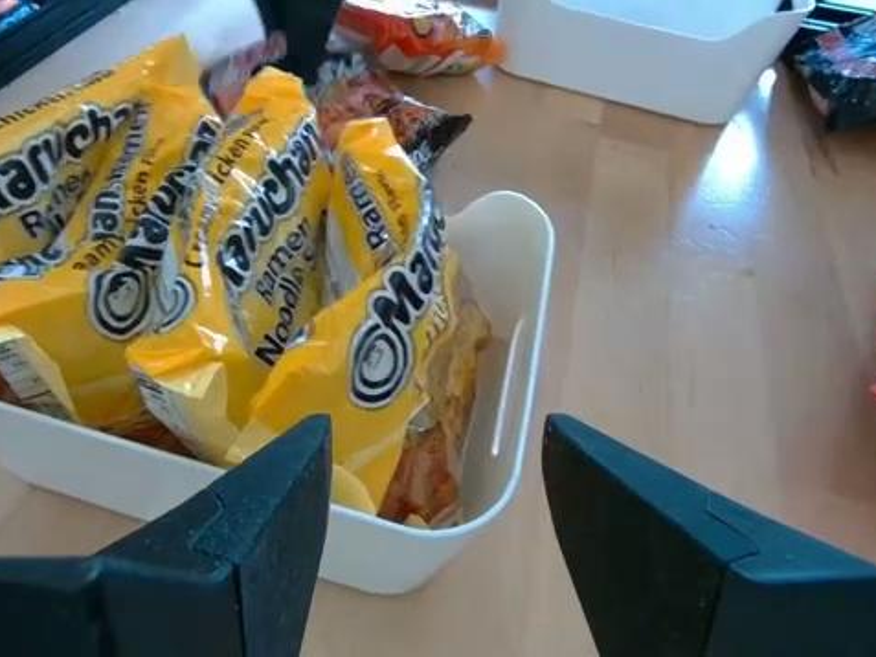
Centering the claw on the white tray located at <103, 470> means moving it 9.1 cm left and 4.2 cm down.
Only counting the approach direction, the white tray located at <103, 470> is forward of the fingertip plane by 5.2 cm.
